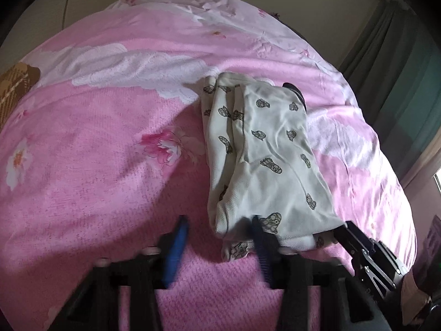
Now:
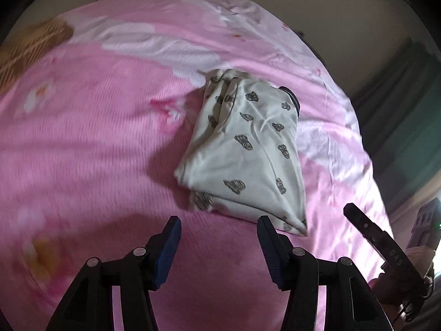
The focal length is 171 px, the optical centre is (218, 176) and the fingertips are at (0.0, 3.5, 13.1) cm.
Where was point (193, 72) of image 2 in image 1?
[181, 87]
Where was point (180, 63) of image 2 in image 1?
[164, 80]
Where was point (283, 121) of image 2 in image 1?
[294, 125]
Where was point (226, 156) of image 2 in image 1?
[261, 188]
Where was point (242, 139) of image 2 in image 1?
[268, 163]
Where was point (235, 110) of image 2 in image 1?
[247, 129]
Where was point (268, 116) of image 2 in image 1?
[280, 125]
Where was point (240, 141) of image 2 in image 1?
[268, 166]
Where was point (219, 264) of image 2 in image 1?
[262, 310]
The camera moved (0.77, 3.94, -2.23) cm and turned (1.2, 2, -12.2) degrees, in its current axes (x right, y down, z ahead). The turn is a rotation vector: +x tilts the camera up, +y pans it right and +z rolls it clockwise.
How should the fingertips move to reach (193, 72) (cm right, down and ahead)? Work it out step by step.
In image 1: (181, 87)
Lens distortion: too large to triangulate
Depth by eye ≈ 23.2 cm
Right of the camera ≈ -3.9 cm
Down from the camera ≈ -16.4 cm
Offset = (right, down, depth) - fingertips = (-3.9, -16.4, 23.2) - (0.0, 3.5, 13.1) = (-3.9, -19.9, 10.1) cm
Between the fingers? no
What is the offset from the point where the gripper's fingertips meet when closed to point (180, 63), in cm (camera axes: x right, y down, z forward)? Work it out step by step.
In image 1: (164, 80)
Lens distortion: too large to triangulate
Depth by eye ≈ 23.3 cm
Right of the camera ≈ -6.2 cm
Down from the camera ≈ -18.6 cm
Offset = (right, down, depth) - fingertips = (-6.2, -18.6, 23.3) - (0.0, 3.5, 13.1) = (-6.2, -22.1, 10.2) cm
Between the fingers? no
